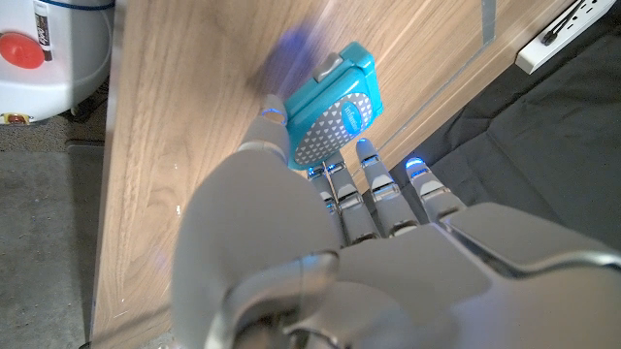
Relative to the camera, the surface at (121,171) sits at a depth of 6.8 in.
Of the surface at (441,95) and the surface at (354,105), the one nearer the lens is the surface at (354,105).
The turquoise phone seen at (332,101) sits 4.7 in from the camera.
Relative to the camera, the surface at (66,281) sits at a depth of 30.0 in.
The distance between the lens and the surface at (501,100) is 25.0 in.
